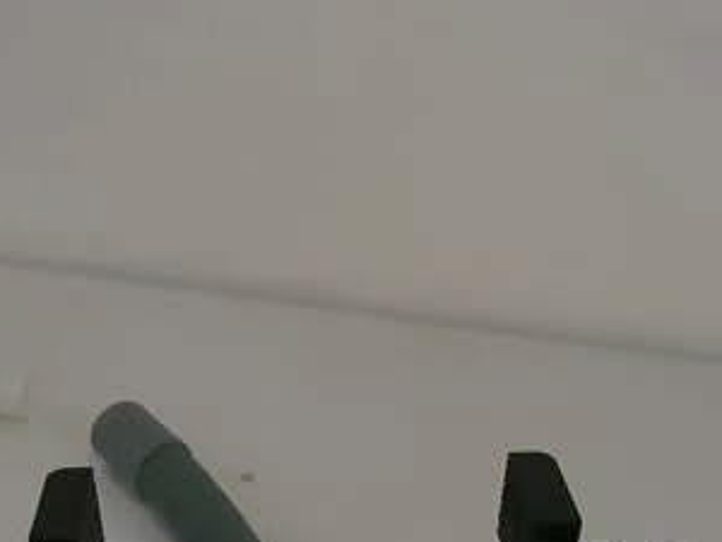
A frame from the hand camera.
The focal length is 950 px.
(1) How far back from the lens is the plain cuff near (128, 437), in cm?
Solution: The plain cuff near (128, 437) sits about 35.8 centimeters away.
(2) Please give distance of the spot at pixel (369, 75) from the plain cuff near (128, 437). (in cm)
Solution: About 20.2 centimeters, straight-line.
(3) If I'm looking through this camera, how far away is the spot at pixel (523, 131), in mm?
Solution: It's 445 millimeters away.
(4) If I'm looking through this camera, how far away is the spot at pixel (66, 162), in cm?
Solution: Roughly 50.5 centimeters.
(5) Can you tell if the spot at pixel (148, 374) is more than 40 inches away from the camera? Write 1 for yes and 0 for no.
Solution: 0
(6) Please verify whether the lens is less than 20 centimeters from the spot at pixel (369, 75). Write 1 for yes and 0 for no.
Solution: 0
